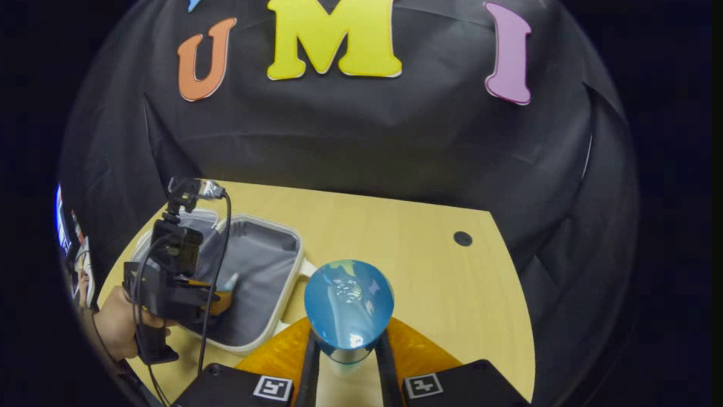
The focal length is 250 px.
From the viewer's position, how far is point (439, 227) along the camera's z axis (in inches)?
24.96

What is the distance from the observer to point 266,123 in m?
0.672

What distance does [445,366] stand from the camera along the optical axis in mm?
76

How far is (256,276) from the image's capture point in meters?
0.421

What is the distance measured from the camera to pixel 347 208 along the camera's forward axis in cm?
68.5

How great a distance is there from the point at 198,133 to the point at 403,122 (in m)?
0.650

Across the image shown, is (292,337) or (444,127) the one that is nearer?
(292,337)

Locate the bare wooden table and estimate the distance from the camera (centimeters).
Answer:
(453, 295), 44.6 centimeters

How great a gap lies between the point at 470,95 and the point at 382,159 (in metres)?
0.319

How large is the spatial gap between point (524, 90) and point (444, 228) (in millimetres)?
489

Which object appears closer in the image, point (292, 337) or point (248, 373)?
point (248, 373)

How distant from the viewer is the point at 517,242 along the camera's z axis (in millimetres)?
837

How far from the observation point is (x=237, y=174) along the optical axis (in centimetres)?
78.5

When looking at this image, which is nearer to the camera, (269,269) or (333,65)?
(269,269)

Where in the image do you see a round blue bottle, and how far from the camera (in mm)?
(348, 302), 90 mm

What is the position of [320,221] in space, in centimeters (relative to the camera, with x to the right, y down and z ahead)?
(-10.4, 4.9, 63.4)

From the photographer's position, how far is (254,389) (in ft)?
0.179

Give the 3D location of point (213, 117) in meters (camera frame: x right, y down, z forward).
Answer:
(-0.450, -0.318, 0.645)

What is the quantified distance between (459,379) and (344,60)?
673mm

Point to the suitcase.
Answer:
[294, 275]
